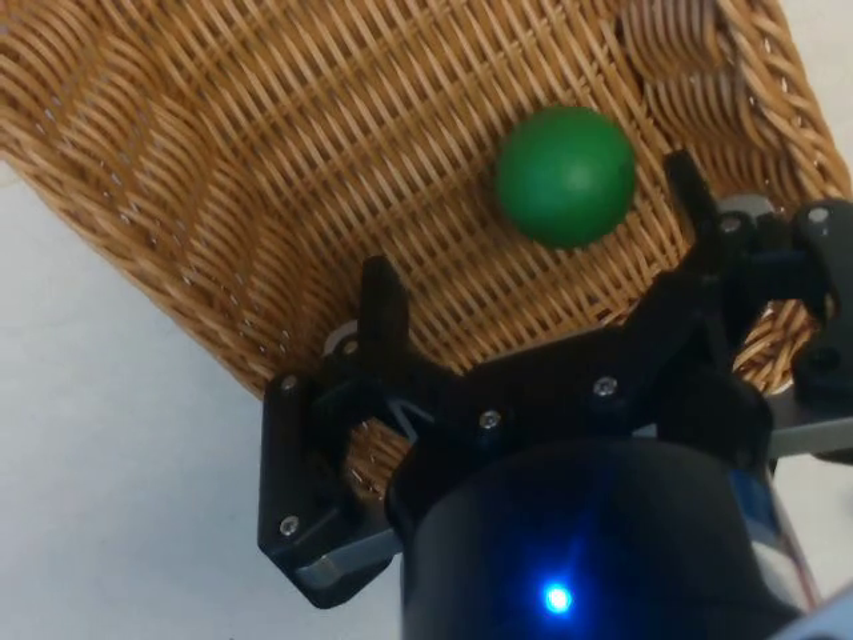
Hey, how wide's the ball in inches? Format: JSON Answer: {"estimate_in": 1.7}
Let me check the distance from the ball at pixel [567, 178] to the weave at pixel [268, 160]. Use inches. Format: JSON Answer: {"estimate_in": 3.9}
